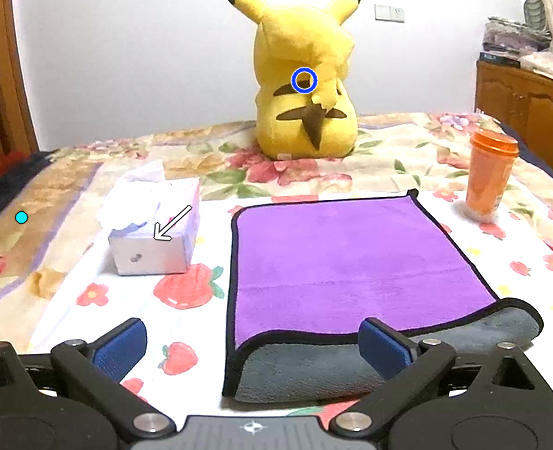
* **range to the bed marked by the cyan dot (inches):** 19.8
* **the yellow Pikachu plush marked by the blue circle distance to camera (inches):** 26.9
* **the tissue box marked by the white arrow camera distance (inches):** 14.1
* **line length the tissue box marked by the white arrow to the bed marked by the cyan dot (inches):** 14.4
